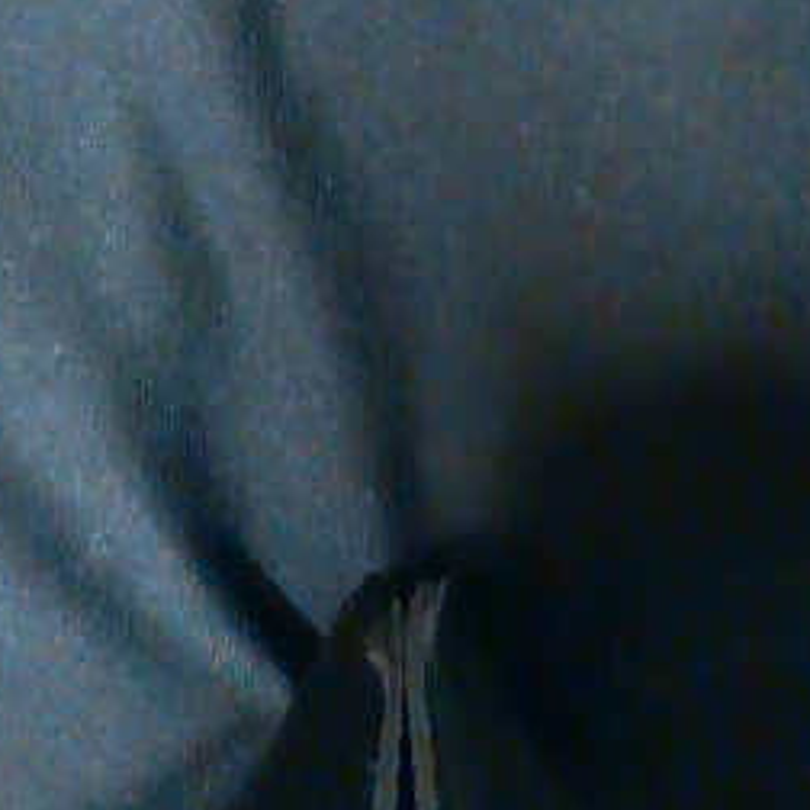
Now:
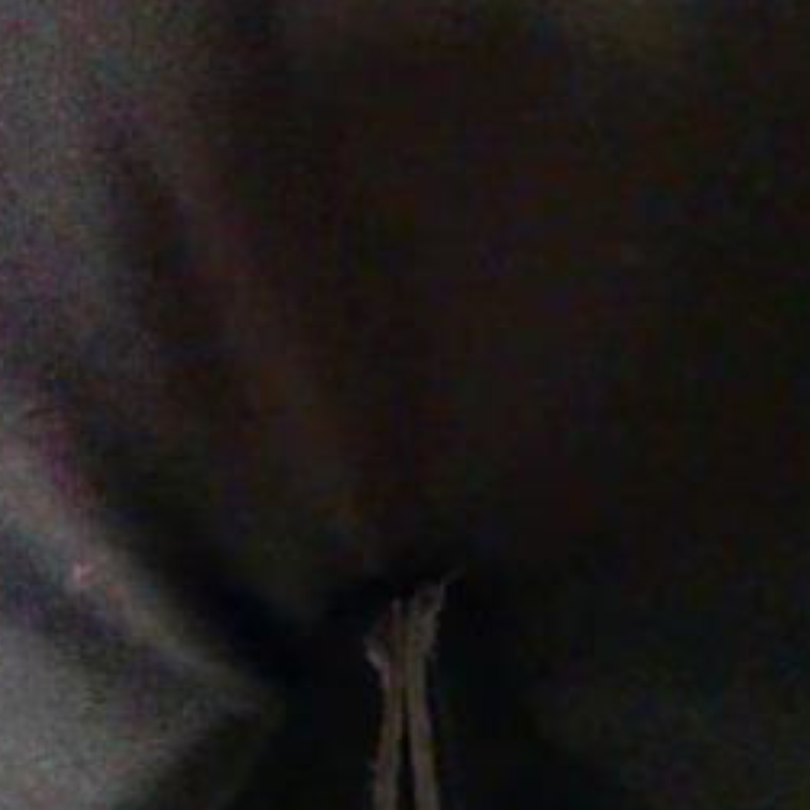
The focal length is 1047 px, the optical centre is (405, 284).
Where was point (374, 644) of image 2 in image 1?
on the gripper
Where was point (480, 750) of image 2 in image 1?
on the gripper
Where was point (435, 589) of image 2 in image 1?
on the gripper
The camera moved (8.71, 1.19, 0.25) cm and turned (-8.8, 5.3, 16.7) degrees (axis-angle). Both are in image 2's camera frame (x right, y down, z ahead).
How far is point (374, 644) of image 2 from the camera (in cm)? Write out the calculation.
Same point in image 1: it moves with the camera, so can't triangulate
Depth by eye ≈ 8.1 cm
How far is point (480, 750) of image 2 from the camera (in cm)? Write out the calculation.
Same point in image 1: it moves with the camera, so can't triangulate
Depth by eye ≈ 6.4 cm
